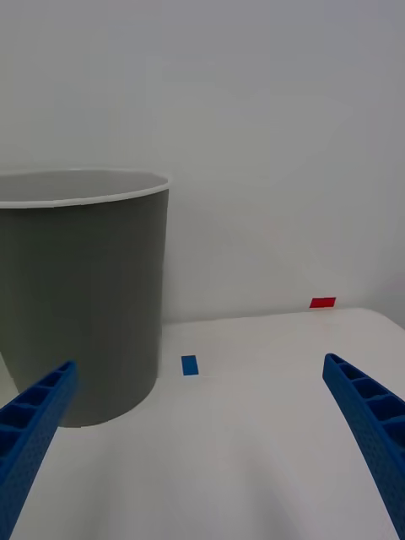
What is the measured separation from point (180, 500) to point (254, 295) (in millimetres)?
322

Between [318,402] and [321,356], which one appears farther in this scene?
[321,356]

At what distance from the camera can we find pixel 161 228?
306 mm

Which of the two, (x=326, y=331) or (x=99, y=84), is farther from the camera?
(x=326, y=331)

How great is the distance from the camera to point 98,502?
0.865 ft

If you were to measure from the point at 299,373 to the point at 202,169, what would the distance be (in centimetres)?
28.8

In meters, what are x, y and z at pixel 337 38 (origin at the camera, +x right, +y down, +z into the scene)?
(0.165, -0.281, 0.395)

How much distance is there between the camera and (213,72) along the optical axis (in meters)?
0.385

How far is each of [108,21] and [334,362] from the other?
1.299ft

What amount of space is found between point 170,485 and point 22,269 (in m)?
0.214

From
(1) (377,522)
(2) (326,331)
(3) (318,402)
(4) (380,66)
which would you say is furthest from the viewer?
(2) (326,331)

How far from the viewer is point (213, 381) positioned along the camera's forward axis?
396mm

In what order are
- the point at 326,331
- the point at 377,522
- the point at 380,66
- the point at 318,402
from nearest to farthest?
the point at 377,522 < the point at 318,402 < the point at 380,66 < the point at 326,331

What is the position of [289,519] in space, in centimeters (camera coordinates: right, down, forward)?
(6.9, 19.3, 25.4)

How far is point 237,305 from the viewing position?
53.4 centimetres

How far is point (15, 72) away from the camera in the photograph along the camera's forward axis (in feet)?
1.143

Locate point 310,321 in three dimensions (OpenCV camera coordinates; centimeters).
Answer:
(17.4, 8.1, 52.5)

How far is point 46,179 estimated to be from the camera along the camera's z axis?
385mm

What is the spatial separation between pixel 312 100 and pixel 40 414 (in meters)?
0.454

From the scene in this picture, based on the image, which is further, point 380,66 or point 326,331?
point 326,331

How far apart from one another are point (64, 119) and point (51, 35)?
8.0 centimetres

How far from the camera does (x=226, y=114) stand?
0.408 m

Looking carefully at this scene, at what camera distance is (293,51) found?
0.392m
